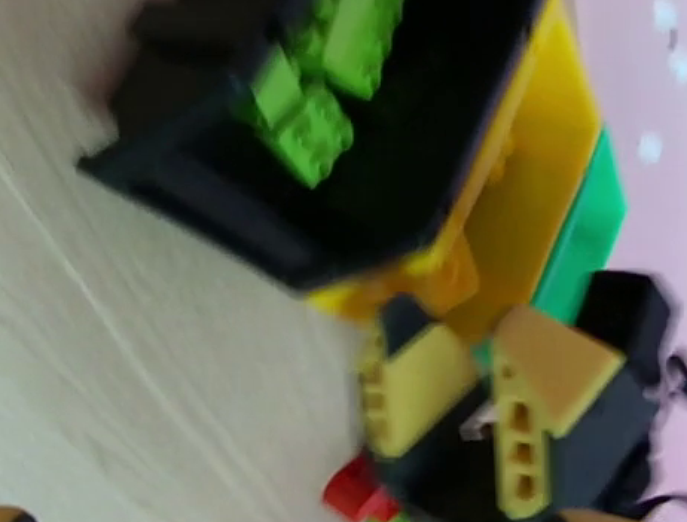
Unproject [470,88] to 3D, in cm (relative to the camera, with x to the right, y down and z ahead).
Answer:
(5.4, -7.1, 25.1)

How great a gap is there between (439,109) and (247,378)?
16.0 centimetres

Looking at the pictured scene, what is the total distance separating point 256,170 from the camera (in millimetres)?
266

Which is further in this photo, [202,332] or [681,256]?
[681,256]

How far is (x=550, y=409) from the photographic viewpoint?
0.542 ft

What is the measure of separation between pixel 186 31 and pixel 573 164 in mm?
255

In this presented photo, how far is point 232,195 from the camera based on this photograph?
0.206 m

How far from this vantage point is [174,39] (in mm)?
174

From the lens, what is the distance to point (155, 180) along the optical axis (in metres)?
0.188

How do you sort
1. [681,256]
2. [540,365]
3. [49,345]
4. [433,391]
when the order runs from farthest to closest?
1. [681,256]
2. [433,391]
3. [49,345]
4. [540,365]

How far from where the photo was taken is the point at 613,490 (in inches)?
7.44

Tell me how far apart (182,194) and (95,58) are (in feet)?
0.195

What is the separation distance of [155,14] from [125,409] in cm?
16.6

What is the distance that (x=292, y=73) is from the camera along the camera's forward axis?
0.743ft

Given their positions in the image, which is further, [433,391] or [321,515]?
[321,515]

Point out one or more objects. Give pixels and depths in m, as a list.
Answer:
- black bin [431,100]: 0.260 m

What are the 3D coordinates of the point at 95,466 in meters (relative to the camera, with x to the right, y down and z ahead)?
(-0.109, 0.093, 0.255)

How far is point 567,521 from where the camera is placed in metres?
0.088
